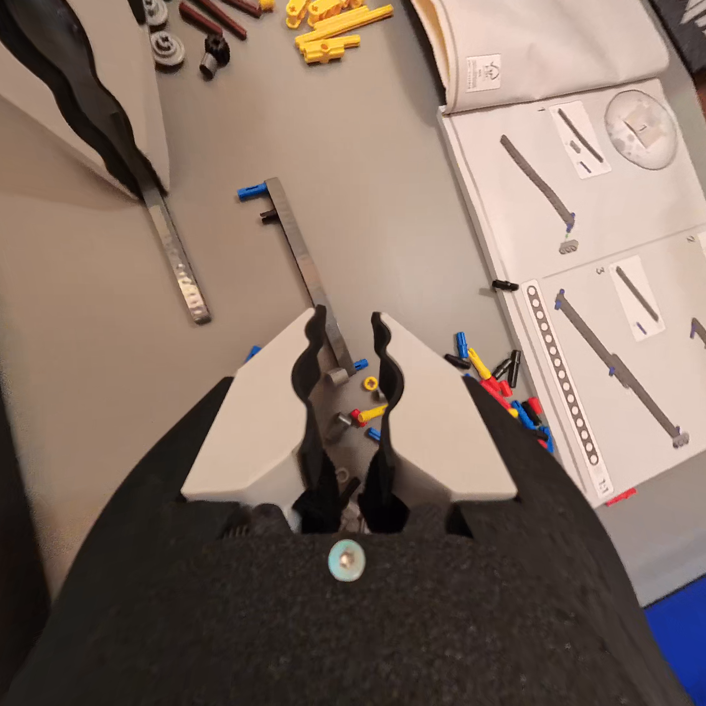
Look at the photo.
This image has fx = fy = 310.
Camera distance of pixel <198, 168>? approx. 16.9 centimeters
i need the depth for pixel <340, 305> approx. 17.9 centimeters
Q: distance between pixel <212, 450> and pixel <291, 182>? approx. 16.3 centimeters
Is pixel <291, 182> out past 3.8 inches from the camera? yes
